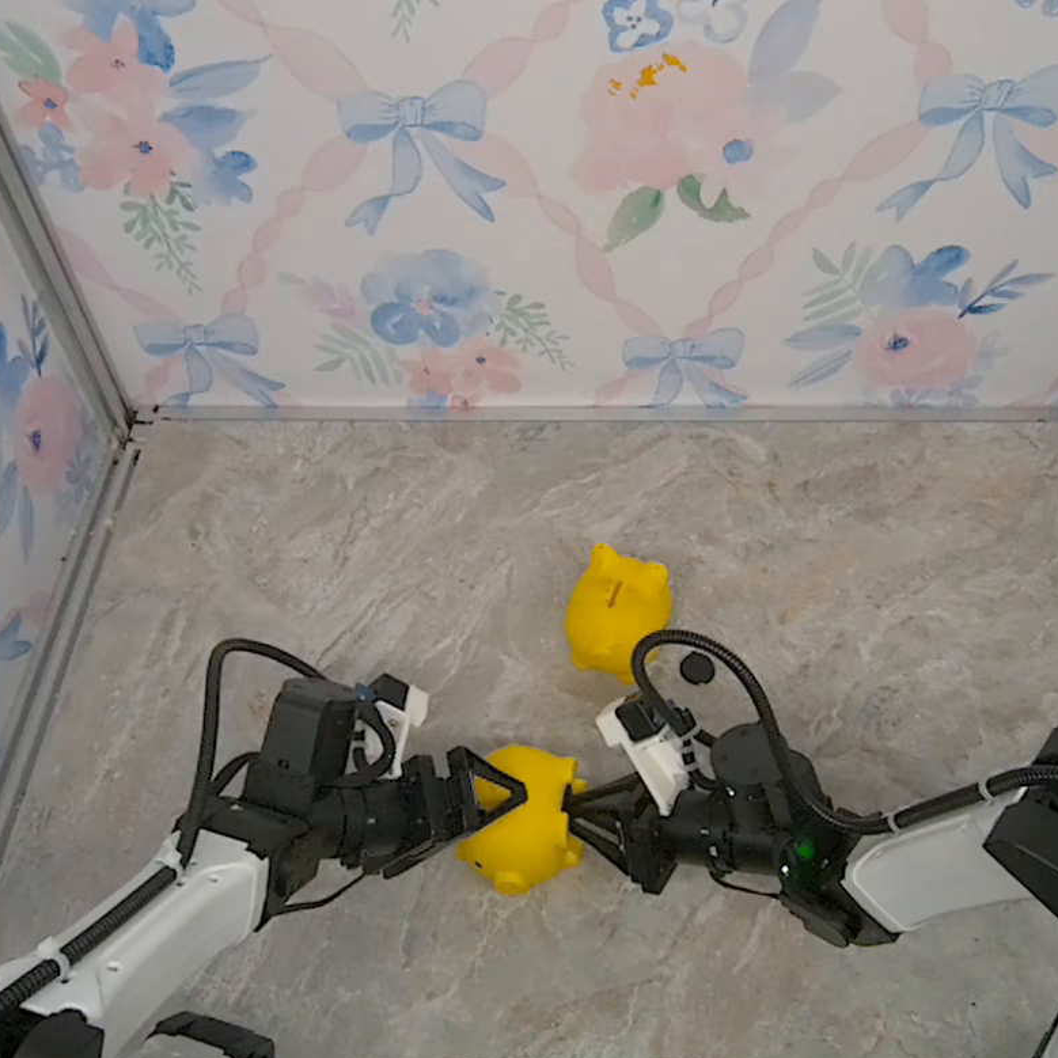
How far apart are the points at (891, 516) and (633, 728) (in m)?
0.498
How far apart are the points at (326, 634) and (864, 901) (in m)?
0.586
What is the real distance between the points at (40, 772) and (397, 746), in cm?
40.7
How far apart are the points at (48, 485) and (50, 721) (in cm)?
27.2
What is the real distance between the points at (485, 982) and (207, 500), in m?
0.615
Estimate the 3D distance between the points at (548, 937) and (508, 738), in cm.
18.8
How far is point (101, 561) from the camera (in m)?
1.123
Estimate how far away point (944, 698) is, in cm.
99.7
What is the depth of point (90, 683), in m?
1.016
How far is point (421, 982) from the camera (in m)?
0.830
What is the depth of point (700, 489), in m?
1.168
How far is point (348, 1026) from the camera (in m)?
0.812
